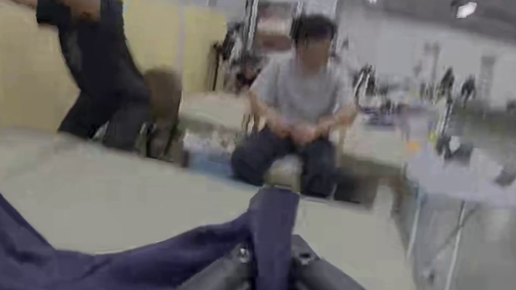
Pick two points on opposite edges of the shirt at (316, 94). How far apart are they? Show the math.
Real span ≈ 54.5 cm
Endpoints: (256, 80), (352, 103)
Apparent span = √((352 - 256)² + (103 - 80)²) = 99 px
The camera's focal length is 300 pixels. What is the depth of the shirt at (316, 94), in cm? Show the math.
Depth = focal length · real span / apparent span = 300 · 54.5 / 99 = 165.2 cm
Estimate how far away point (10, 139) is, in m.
1.104
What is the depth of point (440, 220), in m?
2.187
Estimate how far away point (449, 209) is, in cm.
238.8
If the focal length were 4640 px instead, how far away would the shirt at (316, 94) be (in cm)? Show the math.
Depth = focal length · real span / apparent span = 4640 · 54.5 / 99 = 2554.3 cm
